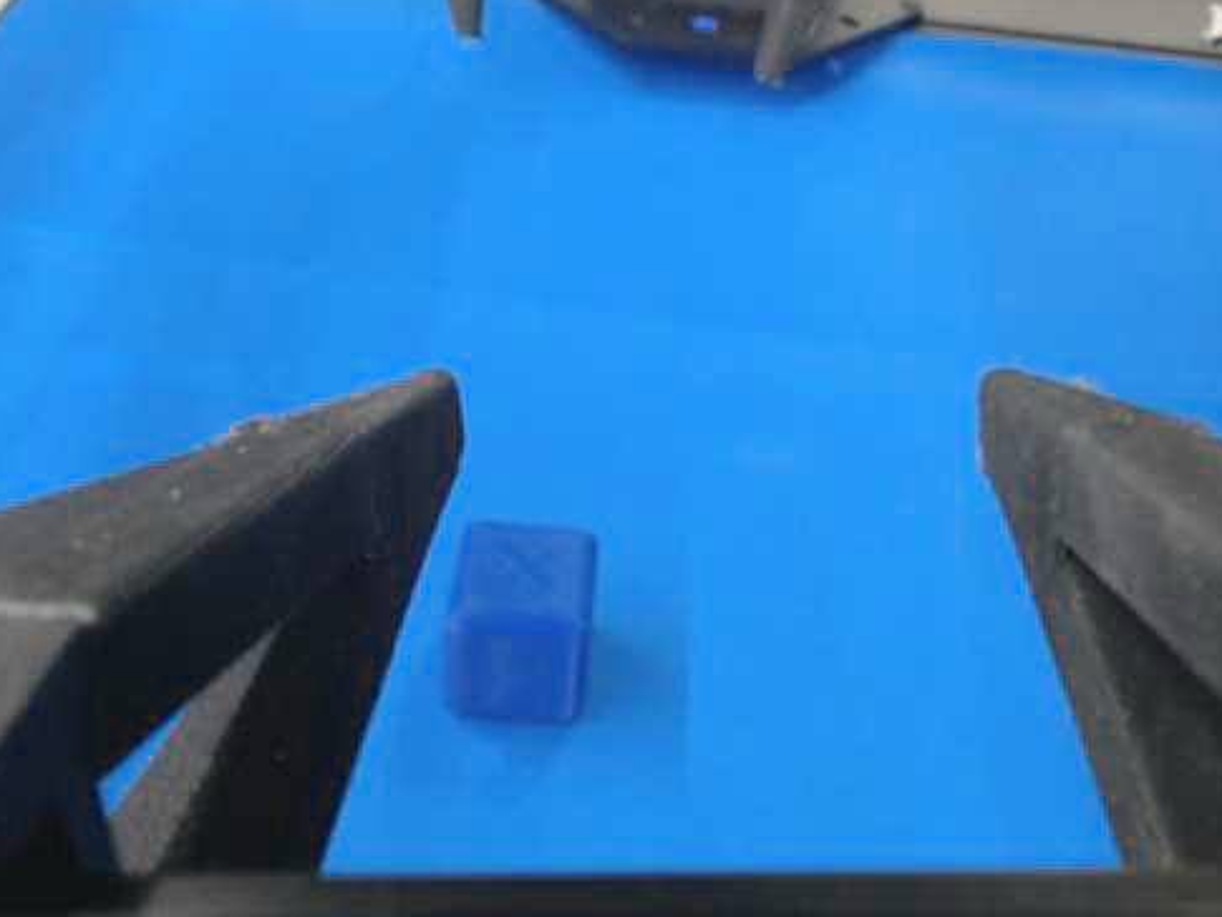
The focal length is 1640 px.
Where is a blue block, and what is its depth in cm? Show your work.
Location: (527, 578)
Endpoints: (512, 718), (526, 527)
Size in pixels = sqrt((526 - 512)^2 + (718 - 527)^2) = 192 px
Real size: about 5.3 cm
Depth = focal length * real size / size in pixels = 1640 * 5.3 / 192 = 45.3 cm
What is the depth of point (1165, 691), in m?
0.125
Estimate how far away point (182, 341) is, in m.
0.550
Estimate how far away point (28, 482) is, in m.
0.492
